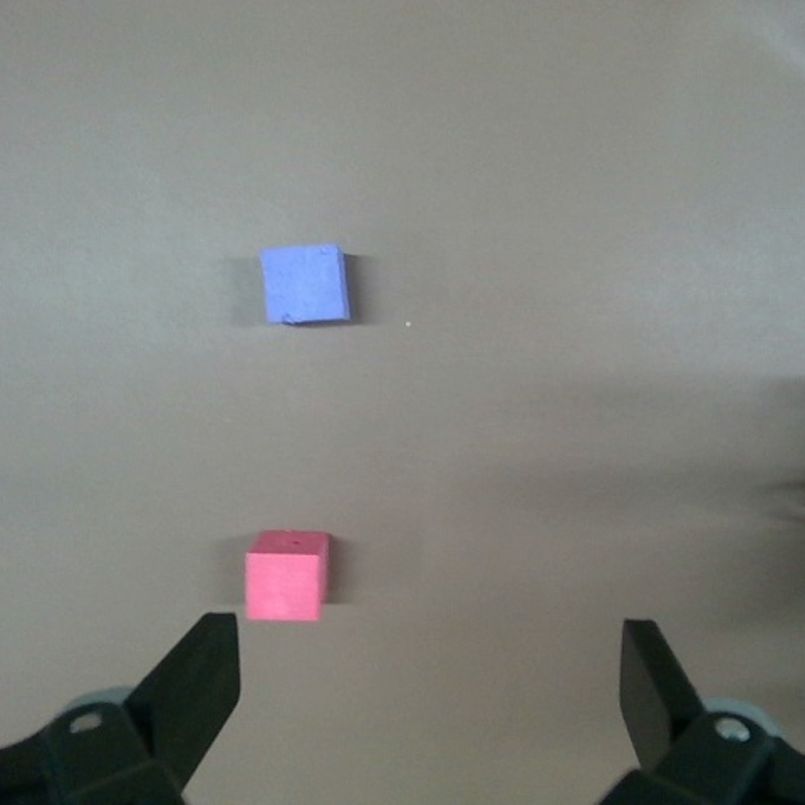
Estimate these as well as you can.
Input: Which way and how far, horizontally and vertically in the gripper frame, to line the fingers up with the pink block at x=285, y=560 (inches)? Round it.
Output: left: 6 inches, then down: 4 inches
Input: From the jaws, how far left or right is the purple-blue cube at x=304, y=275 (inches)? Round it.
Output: left: 5 inches
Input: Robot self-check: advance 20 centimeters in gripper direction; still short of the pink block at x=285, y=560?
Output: yes
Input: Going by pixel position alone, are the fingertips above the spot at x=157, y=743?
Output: yes
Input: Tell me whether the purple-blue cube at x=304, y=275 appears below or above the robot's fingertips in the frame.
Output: above
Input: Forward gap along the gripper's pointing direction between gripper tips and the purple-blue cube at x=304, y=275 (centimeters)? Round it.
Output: about 36 centimeters
